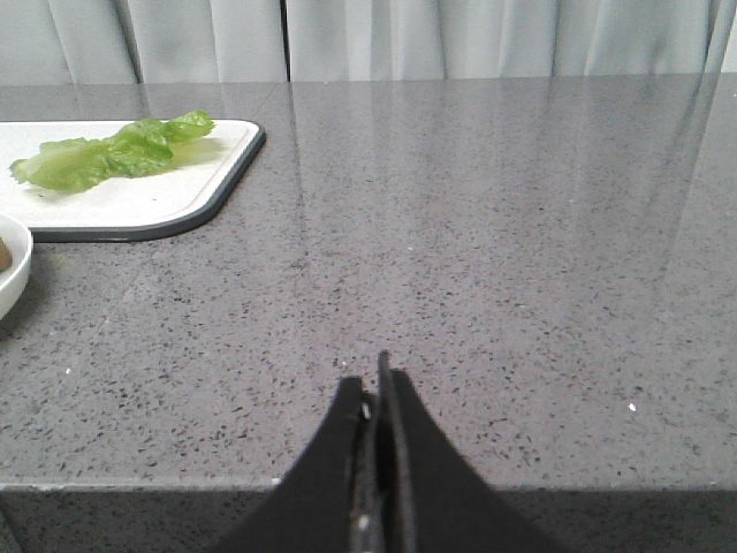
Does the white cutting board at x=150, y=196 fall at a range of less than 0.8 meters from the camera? Yes
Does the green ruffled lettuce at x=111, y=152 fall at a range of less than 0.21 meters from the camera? No
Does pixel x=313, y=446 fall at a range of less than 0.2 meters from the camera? Yes
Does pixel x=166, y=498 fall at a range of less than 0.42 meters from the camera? Yes
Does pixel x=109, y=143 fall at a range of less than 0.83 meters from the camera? Yes
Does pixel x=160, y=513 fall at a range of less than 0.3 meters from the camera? Yes
